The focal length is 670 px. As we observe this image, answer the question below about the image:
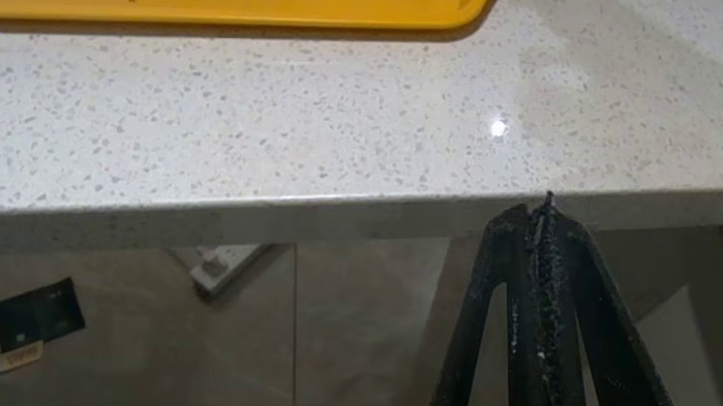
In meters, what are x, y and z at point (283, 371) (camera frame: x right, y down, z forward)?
(-0.133, 0.294, 1.167)

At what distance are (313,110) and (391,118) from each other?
1.52 inches

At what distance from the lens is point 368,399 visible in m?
1.135

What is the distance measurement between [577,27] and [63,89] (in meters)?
0.272

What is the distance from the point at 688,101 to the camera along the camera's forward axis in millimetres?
350

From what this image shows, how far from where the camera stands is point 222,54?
0.366m

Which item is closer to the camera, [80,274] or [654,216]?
[654,216]

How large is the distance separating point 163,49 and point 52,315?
3.333 ft

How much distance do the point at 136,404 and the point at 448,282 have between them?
577 millimetres

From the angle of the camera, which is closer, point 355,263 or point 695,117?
point 695,117

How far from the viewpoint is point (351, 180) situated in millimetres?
319

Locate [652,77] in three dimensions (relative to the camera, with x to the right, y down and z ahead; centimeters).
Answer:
(16.3, -7.1, 35.9)

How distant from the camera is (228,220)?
0.322 m

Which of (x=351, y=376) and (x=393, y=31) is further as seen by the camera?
(x=351, y=376)

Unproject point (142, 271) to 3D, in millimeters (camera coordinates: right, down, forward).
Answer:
(-396, 129, 1288)

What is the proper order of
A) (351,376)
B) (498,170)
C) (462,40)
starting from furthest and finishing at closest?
1. (351,376)
2. (462,40)
3. (498,170)

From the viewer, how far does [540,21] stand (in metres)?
0.383

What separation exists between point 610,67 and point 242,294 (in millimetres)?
989

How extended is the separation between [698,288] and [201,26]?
0.350 meters

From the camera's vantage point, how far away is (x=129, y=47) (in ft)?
1.205

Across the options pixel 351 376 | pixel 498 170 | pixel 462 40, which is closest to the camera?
pixel 498 170

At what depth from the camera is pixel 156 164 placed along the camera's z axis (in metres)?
0.325

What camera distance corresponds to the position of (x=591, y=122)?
0.341 metres
